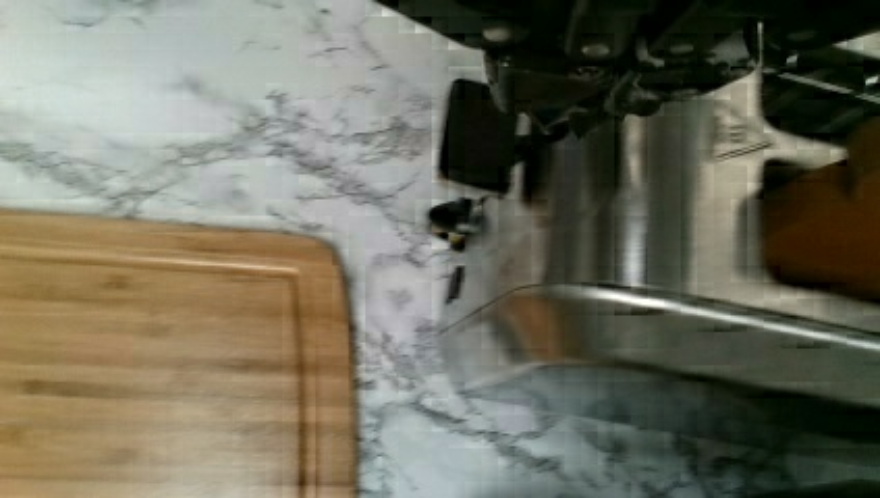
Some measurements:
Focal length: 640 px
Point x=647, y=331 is 7.0 inches above the countertop.
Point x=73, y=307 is 0.8 inches above the countertop.
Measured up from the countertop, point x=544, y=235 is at 6.3 inches.
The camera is 13.8 inches above the countertop.
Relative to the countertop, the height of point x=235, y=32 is 0.0 inches.
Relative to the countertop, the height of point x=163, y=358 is 0.8 inches.
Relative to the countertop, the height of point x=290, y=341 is 0.7 inches.
